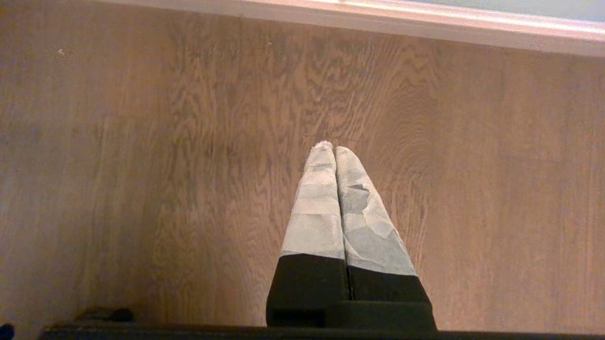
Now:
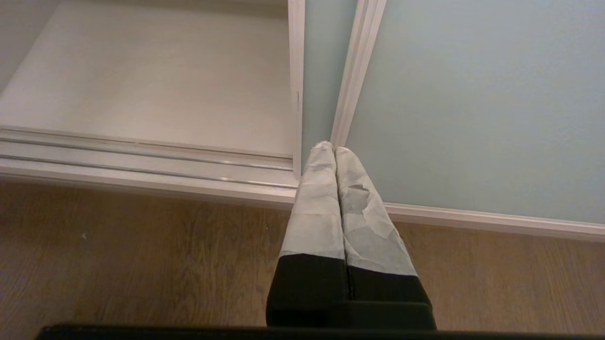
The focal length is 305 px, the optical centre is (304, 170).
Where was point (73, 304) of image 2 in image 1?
[68, 125]
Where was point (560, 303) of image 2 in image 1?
[588, 129]
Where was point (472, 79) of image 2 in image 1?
out of view
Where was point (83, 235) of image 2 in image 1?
[59, 52]
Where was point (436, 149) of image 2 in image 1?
out of view
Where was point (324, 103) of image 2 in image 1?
out of view
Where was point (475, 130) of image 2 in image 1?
out of view
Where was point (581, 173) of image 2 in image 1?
out of view
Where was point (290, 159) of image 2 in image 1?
out of view
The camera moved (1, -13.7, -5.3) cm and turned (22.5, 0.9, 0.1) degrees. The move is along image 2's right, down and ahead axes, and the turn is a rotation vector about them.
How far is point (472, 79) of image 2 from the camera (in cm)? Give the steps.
Same point in image 1: out of view, so can't triangulate
Depth by eye ≈ 30.3 cm
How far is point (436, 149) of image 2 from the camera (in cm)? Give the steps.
Same point in image 1: out of view, so can't triangulate
Depth by eye ≈ 43.2 cm
